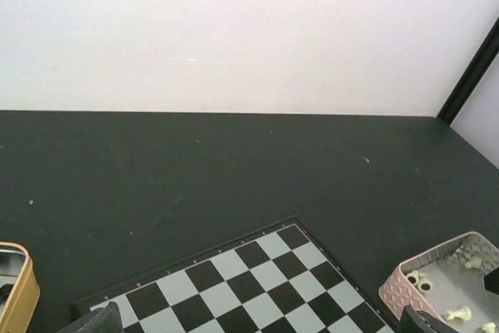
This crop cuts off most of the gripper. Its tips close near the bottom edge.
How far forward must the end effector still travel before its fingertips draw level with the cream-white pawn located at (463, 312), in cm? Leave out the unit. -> 27.7
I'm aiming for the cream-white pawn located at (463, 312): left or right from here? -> right
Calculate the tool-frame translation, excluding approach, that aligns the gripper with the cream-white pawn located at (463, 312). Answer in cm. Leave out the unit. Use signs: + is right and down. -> [24.0, 24.3]
